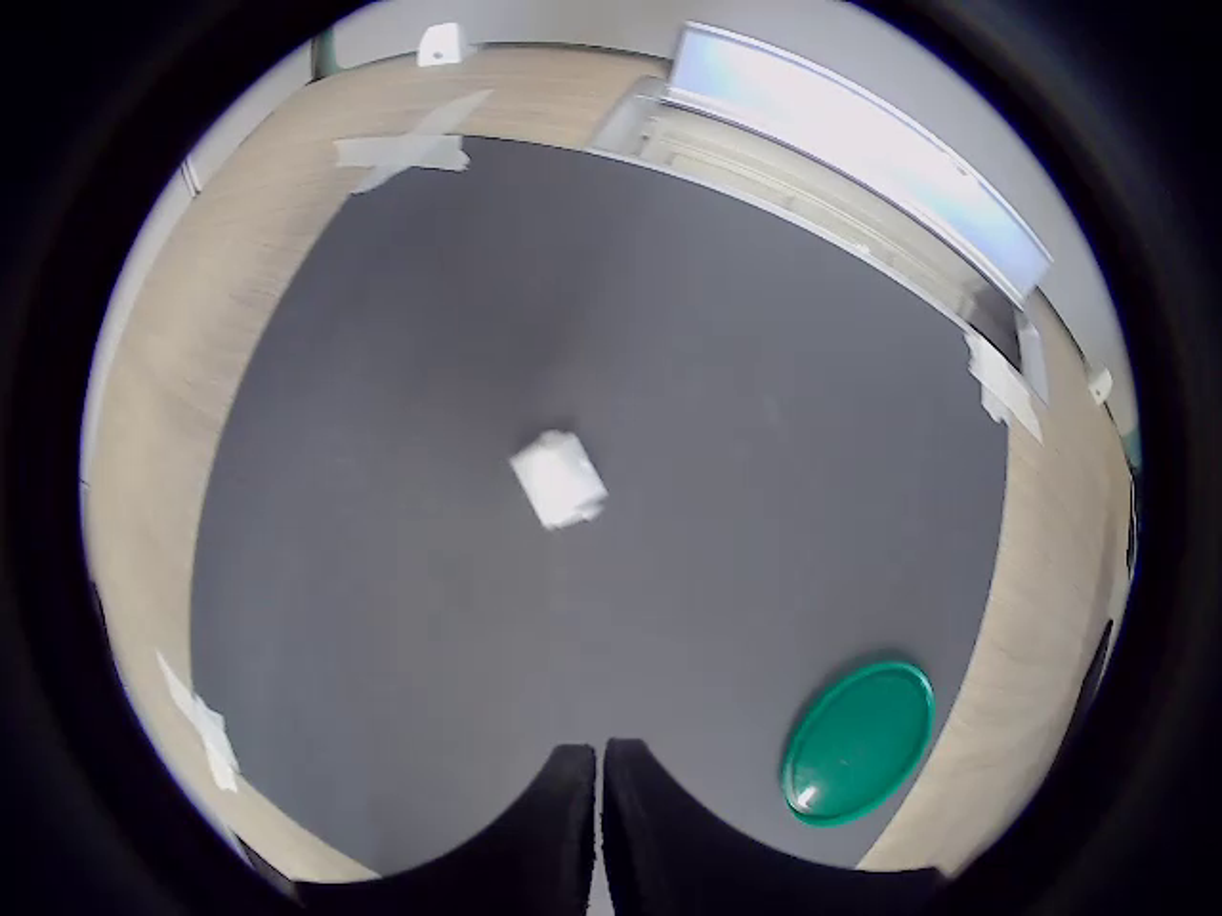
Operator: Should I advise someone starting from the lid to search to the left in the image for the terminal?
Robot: Yes.
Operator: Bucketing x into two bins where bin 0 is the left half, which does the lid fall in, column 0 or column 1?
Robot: Column 1.
